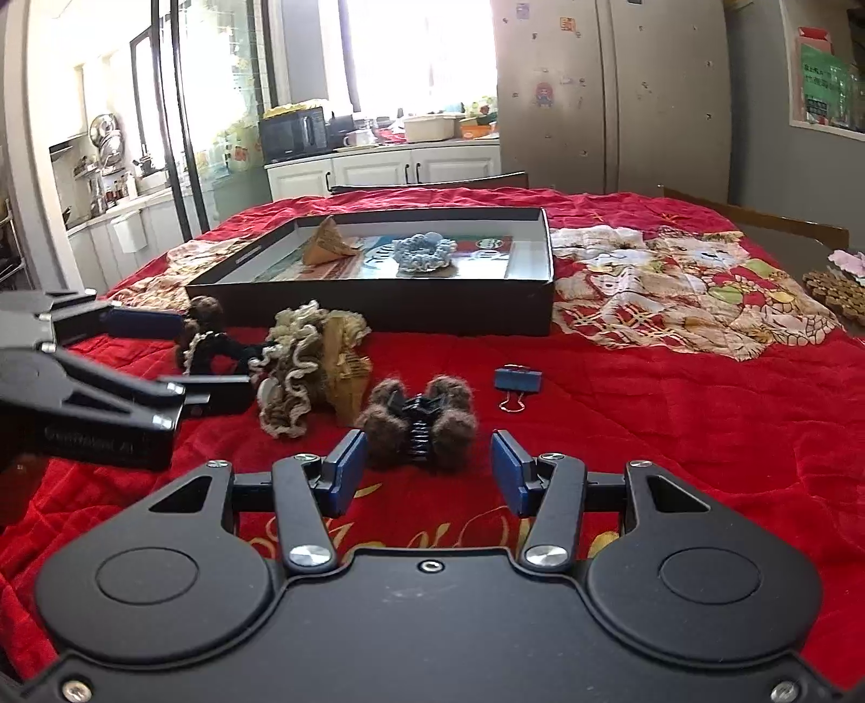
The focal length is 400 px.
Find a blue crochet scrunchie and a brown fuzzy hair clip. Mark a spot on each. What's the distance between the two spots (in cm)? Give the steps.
Blue crochet scrunchie: at (427, 252), depth ≈ 40.2 cm
Brown fuzzy hair clip: at (431, 428), depth ≈ 17.3 cm
Difference in the image plane ≈ 12.7 cm
Depth difference = 40.2 - 17.3 = 22.9 cm
Straight-line distance = sqrt(difference in the image plane^2 + depth difference^2) = sqrt(12.7^2 + 22.9^2) = 26.2 cm
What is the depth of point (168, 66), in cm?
130.6
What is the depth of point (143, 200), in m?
2.246
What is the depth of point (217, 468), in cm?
7.9
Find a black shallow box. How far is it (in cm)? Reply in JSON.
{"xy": [514, 303], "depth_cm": 26.1}
